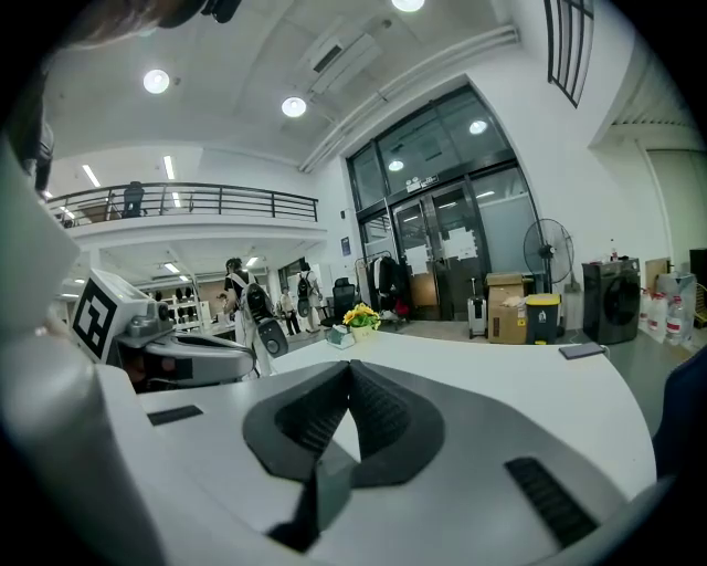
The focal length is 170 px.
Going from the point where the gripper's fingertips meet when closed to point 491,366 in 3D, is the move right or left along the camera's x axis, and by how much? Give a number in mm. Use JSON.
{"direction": "right", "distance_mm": 435}

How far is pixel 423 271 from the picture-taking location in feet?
10.320

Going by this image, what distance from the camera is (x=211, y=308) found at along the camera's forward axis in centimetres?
504.2

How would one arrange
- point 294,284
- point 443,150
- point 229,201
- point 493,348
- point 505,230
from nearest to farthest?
point 493,348
point 505,230
point 443,150
point 229,201
point 294,284

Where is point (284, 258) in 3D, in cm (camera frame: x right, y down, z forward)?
(-252.7, -78.6, 582.0)

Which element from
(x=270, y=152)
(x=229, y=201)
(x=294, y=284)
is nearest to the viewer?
(x=229, y=201)

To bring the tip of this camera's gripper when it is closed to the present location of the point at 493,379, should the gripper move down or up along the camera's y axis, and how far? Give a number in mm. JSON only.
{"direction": "down", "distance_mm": 224}

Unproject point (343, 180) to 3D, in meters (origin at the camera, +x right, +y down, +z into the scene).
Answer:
(-0.280, -2.607, 4.023)

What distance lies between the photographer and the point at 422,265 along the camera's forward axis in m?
3.154

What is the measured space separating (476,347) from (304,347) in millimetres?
821

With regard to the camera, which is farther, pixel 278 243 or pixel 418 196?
pixel 278 243

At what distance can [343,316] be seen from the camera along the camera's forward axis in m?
3.036

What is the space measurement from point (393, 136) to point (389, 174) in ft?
3.316

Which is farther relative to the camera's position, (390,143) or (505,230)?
(390,143)

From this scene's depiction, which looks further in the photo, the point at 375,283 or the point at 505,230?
the point at 375,283

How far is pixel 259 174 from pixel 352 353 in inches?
193.83

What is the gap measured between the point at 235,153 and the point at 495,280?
20.098ft

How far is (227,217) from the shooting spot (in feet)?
9.330

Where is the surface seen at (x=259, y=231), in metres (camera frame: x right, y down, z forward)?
(-2.141, -1.088, 3.414)

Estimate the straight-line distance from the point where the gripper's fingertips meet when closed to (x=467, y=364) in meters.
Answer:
0.563

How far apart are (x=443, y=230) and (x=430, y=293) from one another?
1.222 metres

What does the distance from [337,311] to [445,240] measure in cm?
240.0

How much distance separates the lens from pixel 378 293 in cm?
323.2

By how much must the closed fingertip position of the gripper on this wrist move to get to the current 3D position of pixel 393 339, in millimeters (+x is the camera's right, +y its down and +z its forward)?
(208, 249, 690)

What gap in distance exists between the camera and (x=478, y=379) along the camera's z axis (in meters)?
0.363

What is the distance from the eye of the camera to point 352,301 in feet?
10.041

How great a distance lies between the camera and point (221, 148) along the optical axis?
2793 mm
